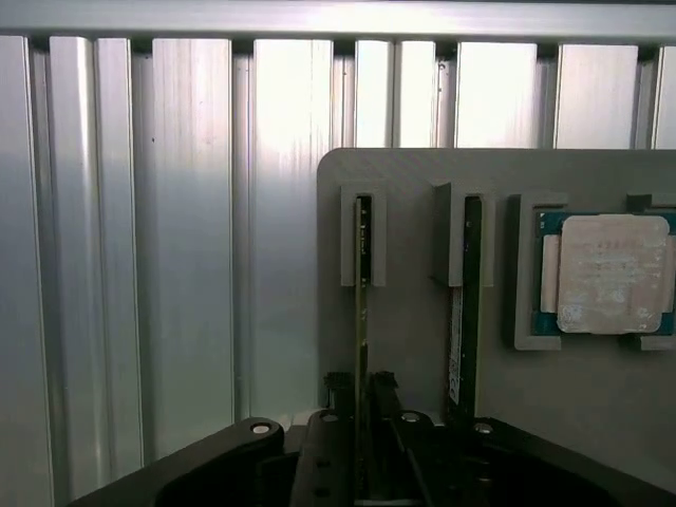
Distance of point (436, 236) relative to point (143, 203)? (in mm)
116 mm
Length of the straight line joining point (290, 15) and point (256, 112)? (in mm)
39 mm
How far does the camera sit from point (68, 382)? (in mm)
173 mm
